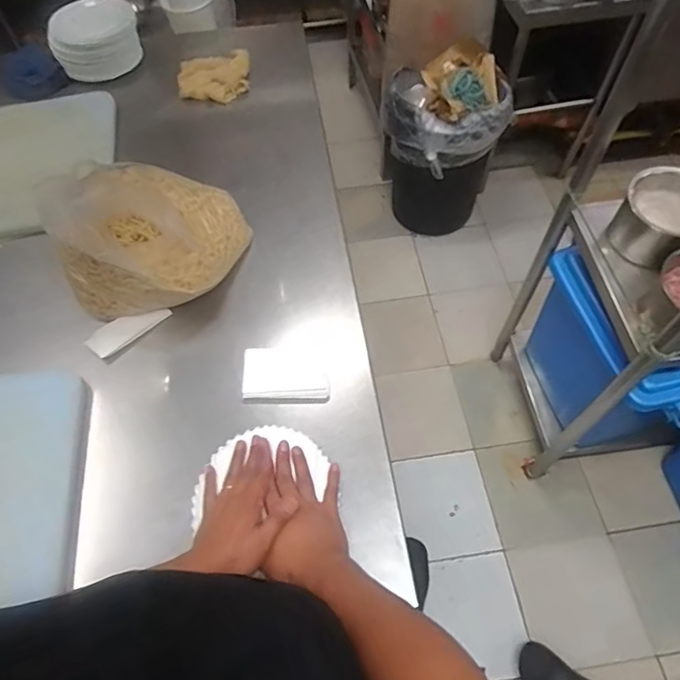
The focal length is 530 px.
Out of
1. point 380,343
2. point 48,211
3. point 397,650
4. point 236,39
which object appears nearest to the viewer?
point 397,650

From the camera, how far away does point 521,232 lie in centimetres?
210.3

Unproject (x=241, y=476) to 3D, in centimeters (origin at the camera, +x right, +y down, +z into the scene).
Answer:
(-13.1, 18.1, 70.0)

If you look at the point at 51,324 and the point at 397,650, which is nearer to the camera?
the point at 397,650

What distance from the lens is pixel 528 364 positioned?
5.223 feet

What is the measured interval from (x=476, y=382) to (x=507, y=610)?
679mm

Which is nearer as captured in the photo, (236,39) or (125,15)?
(125,15)

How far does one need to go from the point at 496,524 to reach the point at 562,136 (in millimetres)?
1622

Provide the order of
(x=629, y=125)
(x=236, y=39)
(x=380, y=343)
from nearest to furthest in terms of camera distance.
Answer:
(x=236, y=39)
(x=380, y=343)
(x=629, y=125)

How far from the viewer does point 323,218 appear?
102.1 centimetres

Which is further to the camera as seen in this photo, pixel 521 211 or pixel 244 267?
pixel 521 211

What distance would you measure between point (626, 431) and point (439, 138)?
1.023 m

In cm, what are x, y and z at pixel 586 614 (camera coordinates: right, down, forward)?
(65.8, 73.4, 140.6)

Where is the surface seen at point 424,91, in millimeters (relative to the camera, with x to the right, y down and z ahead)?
(282, -825, 1752)

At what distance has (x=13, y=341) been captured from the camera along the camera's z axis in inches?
32.83

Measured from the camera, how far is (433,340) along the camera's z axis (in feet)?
6.090

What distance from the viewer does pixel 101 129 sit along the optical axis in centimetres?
105.5

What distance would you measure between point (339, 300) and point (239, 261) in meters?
0.194

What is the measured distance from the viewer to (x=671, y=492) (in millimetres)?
1558

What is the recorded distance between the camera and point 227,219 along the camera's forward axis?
930 mm

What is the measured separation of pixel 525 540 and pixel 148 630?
4.536 feet

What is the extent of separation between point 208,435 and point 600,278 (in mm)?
900

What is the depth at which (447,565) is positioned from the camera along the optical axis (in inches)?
58.13
